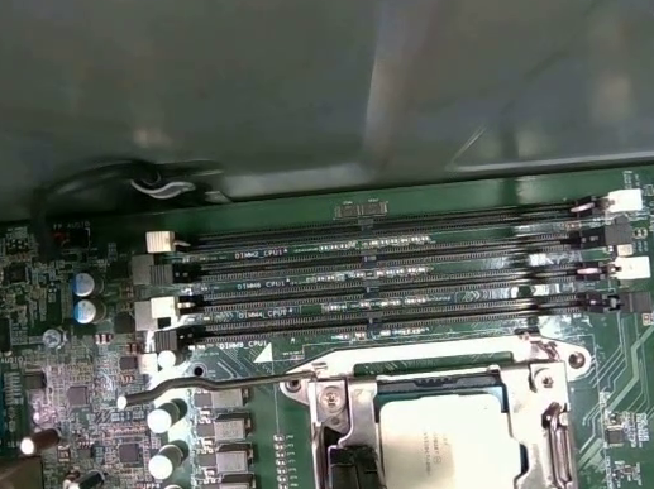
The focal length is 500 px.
How far off is the locking lever at (216, 379) from whoever took this picture?
Answer:
About 16.7 cm.
Distance of point (261, 482) from the lens?
Answer:
Close to 16.4 cm.
Is it point (130, 163) or point (33, 435) that's closer to the camera?
Answer:
Should be point (130, 163).
What's the distance from my viewpoint to the cpu at (444, 449)?
Answer:
15.6 cm from the camera.
Compute the depth of point (576, 418) in camera coordinates.
Answer:
Somewhere near 16.4 cm.
Distance of the locking lever at (216, 379) relative to the cpu at (444, 449)?
Answer:
About 7.8 cm, straight-line.
In this picture, how far from the camera is point (230, 325)?
Answer:
16.8 cm from the camera.
